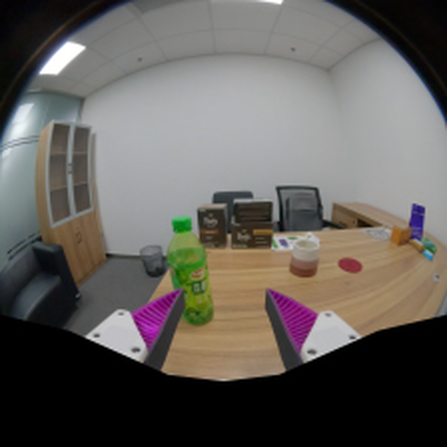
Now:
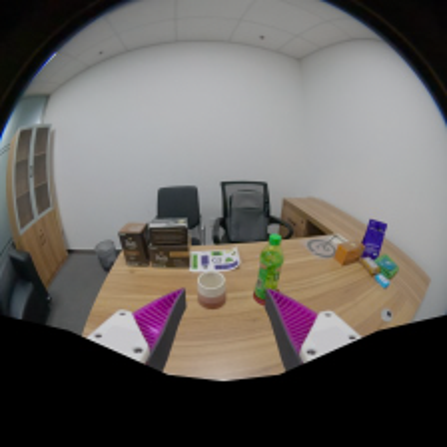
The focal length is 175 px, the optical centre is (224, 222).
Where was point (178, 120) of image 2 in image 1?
[228, 128]
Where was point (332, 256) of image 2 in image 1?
[388, 240]
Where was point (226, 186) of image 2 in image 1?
[281, 190]
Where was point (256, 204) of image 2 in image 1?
[311, 206]
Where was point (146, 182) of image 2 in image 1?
[198, 188]
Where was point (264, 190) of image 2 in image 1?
[316, 195]
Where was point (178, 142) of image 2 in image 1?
[229, 150]
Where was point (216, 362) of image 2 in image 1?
hidden
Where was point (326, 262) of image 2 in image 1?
[384, 245]
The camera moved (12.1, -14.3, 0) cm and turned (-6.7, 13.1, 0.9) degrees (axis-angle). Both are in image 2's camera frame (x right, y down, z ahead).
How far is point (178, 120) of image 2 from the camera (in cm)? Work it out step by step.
Match in image 1: (228, 128)
Lens distortion: too large to triangulate
Estimated depth ≈ 144.3 cm
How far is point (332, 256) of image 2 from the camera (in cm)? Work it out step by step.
Match in image 1: (388, 240)
Lens distortion: too large to triangulate
Estimated depth ≈ 66.1 cm
